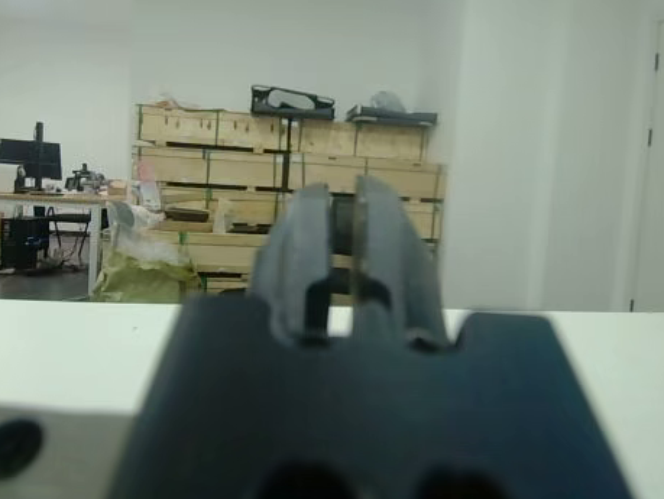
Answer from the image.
what is distance between the surface at (628, 18) and the surface at (651, 103)
Answer in meters. Digits only.
=> 0.62
Using depth, how far is the surface at (113, 159) from the surface at (413, 49)? Answer in meters. Digits only.
=> 3.14
How much distance separates the camera from the surface at (113, 159)? Answer in meters. Digits only.
=> 4.36
Guess how far the surface at (651, 103) is from the lens. Answer in meters. Digits only.
=> 2.52
Is it more than 0.3 m from the camera to the surface at (2, 372)? Return a boolean.
=> True
what is distance of the surface at (413, 49) to the camera
Answer in meters. Digits only.
=> 3.22
